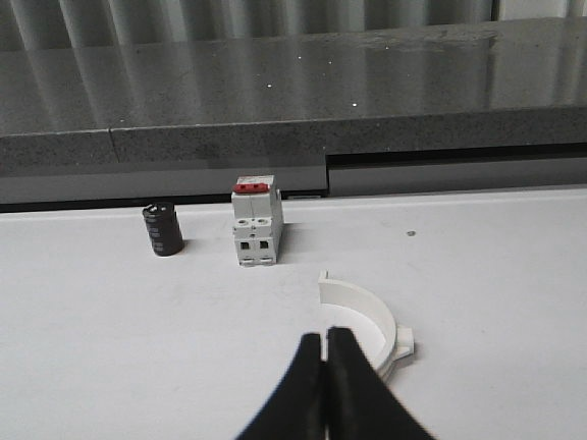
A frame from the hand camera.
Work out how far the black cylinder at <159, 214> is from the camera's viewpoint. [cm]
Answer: roughly 47 centimetres
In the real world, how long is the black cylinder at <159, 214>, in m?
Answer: roughly 0.05 metres
